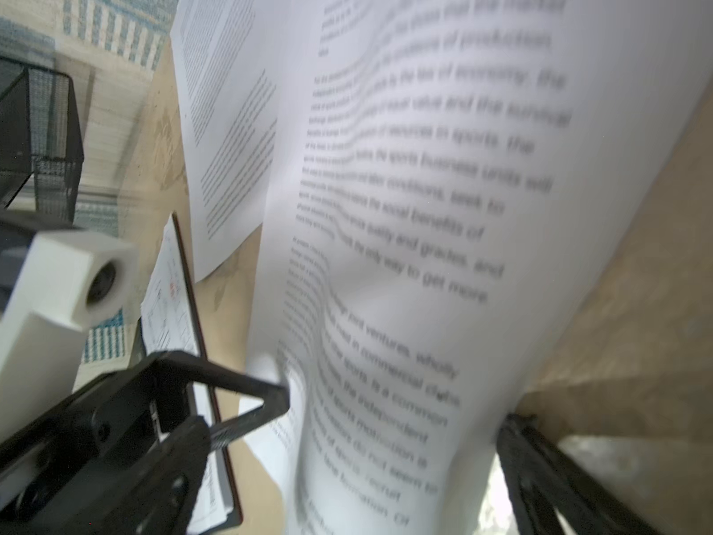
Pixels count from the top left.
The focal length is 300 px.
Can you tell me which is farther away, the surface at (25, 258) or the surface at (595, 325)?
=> The more distant is the surface at (25, 258).
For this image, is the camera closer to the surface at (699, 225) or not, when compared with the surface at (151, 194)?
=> Yes
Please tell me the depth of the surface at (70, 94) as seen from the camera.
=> Estimated at 42.3 centimetres.
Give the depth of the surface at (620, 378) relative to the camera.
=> 8.0 centimetres, roughly.
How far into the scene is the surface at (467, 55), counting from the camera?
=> About 8.8 centimetres from the camera.
